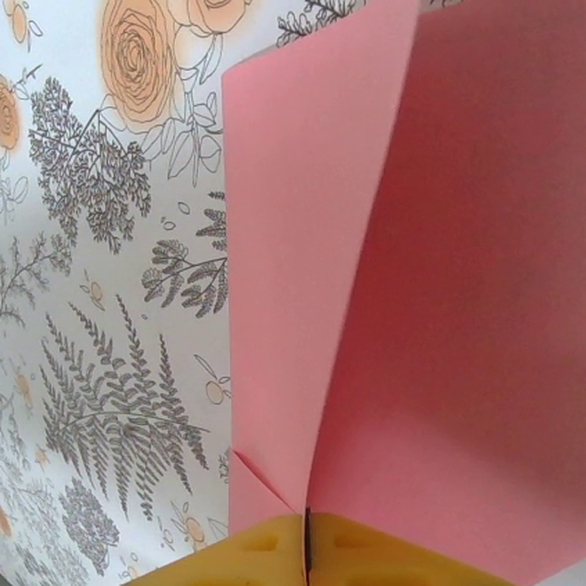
Q: How far sideways, vertically and forward or back is the paper located at (478,347) from the tool tip? No need to be exact.
A: Travel 0.03 m right, 0.03 m up and 0.02 m forward.
